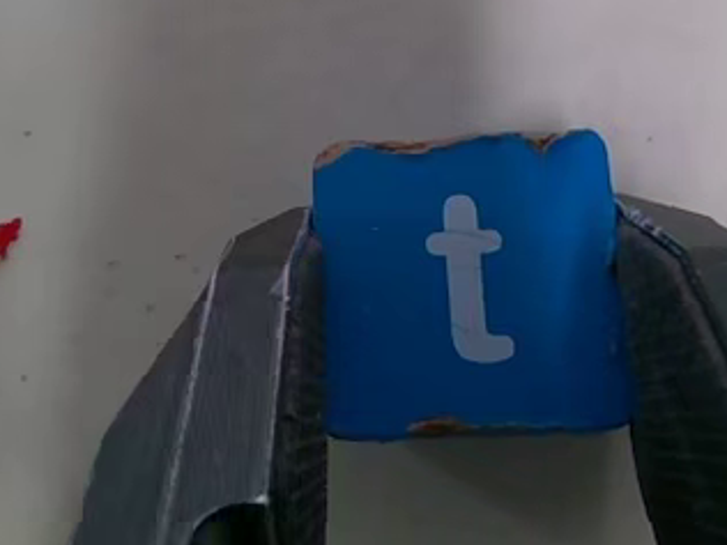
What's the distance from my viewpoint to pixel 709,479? 6.8 cm
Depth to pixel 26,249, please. 11.2 cm
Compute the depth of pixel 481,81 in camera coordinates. 11.3 cm
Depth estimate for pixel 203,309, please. 7.7 cm
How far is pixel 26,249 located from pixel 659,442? 7.6 cm
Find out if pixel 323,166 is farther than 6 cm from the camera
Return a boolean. true
